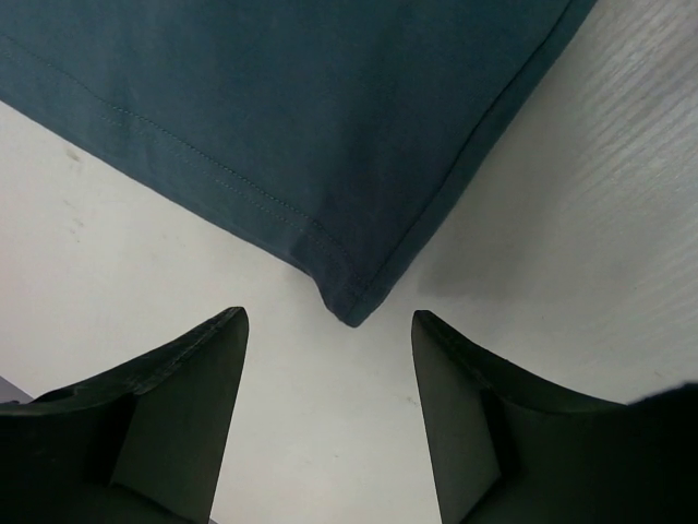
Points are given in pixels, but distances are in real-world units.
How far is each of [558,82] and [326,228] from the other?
85 mm

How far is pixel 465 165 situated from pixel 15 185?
8.43 inches

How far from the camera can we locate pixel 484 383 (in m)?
0.082

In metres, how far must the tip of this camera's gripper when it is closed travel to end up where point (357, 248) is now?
0.027

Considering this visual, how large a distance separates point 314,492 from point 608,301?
220 millimetres

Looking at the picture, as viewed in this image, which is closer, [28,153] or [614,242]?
[614,242]

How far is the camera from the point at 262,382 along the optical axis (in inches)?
8.94

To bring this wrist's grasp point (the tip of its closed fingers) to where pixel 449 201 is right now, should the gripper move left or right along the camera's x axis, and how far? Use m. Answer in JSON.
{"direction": "right", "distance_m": 0.039}

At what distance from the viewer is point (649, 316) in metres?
0.134

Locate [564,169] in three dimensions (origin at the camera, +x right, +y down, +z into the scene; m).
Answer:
(0.062, -0.028, 0.120)

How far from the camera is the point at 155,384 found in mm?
82

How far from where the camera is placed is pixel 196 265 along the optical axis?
0.195 m

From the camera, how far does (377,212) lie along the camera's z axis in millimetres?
146

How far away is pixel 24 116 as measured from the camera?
0.180 m

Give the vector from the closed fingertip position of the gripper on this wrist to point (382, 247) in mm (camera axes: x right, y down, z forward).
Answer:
(19, -24, 2)

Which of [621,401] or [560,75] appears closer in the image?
[560,75]

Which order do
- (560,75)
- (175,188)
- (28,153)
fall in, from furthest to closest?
1. (28,153)
2. (175,188)
3. (560,75)

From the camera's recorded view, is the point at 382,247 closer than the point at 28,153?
Yes

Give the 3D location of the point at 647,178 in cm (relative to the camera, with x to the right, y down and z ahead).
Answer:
(8.2, -2.4, 11.4)

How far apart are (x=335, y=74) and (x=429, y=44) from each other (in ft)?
0.092

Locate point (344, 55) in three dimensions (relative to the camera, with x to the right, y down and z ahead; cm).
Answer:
(0.0, -6.1, 12.2)

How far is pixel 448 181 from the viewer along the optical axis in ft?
0.434

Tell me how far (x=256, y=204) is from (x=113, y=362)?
18.3 centimetres

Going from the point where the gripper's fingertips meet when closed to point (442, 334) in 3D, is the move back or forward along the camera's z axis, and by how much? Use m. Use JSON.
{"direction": "back", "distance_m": 0.034}

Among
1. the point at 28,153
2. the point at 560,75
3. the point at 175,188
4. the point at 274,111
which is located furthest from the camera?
the point at 28,153

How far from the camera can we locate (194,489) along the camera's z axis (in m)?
0.101

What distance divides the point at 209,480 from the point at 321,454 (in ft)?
0.476
